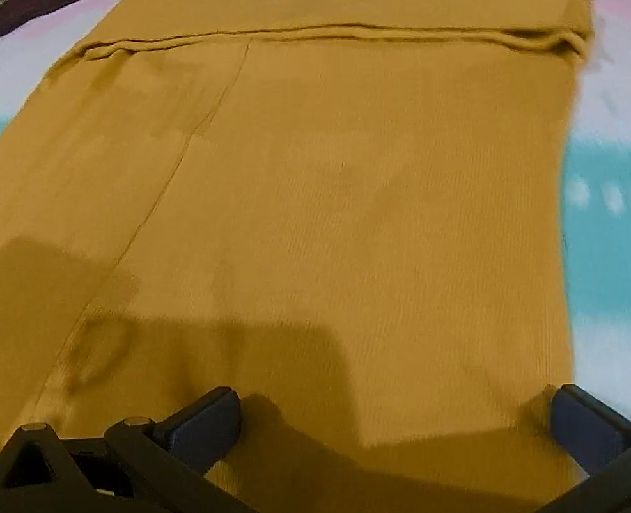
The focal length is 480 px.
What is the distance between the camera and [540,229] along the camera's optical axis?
0.166 meters

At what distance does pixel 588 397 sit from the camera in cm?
9.9

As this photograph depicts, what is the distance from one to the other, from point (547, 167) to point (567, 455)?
123 millimetres

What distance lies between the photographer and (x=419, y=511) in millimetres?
116

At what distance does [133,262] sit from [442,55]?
0.632ft

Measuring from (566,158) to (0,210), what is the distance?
302 millimetres

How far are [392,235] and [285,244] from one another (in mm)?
40

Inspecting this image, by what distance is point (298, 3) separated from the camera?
0.318m

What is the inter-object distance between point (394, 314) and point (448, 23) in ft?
0.662

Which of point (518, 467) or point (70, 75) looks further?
point (70, 75)

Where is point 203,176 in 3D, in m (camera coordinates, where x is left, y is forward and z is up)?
(0.052, 0.215, 0.037)

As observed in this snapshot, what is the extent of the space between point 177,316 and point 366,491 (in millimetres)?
91

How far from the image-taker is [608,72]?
0.229 meters

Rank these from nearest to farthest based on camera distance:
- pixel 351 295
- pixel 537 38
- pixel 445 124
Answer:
pixel 351 295
pixel 445 124
pixel 537 38

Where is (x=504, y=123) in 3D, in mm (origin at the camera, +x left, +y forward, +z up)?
(-86, 205, 64)

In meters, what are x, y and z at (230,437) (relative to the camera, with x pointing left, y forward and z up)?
(0.026, 0.128, -0.051)

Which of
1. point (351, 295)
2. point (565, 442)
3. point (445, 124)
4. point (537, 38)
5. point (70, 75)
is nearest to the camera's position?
point (565, 442)

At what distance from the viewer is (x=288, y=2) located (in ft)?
1.062

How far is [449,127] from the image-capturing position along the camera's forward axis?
208 millimetres

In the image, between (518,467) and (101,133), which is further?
(101,133)

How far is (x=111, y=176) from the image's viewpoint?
23.1 cm

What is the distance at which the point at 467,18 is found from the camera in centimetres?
26.3
